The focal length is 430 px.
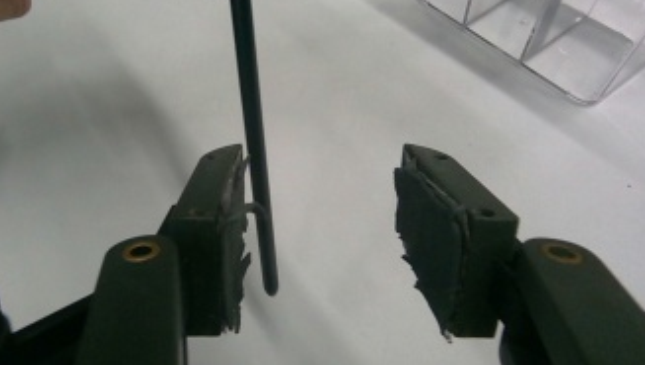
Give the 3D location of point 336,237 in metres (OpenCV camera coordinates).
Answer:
(0.006, 0.026, 0.209)

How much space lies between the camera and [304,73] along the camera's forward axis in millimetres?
262

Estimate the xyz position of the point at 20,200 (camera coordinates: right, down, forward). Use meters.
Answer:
(-0.173, 0.011, 0.231)

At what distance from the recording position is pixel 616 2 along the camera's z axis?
0.188 m

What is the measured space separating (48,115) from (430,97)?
23.9cm

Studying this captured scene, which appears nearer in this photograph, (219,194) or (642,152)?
(219,194)

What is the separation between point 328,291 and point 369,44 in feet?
0.513

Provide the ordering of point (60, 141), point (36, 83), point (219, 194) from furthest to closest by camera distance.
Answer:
point (36, 83), point (60, 141), point (219, 194)

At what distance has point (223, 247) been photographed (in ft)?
0.251

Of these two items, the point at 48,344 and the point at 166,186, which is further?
the point at 166,186

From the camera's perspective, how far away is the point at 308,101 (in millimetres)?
251

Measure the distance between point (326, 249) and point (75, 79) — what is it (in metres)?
0.209

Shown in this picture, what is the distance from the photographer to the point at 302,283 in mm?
199

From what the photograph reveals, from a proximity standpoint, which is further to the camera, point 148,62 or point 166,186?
point 148,62

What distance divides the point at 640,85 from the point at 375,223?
16.2cm

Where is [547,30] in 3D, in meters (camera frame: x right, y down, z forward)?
(0.113, -0.077, 0.222)

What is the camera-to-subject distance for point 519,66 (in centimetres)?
25.2

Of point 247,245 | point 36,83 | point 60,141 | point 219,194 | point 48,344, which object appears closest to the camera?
point 48,344

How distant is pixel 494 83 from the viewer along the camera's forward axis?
0.248 metres

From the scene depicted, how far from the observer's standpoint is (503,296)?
7.9 cm

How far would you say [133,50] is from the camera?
0.284m

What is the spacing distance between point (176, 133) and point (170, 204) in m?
0.047
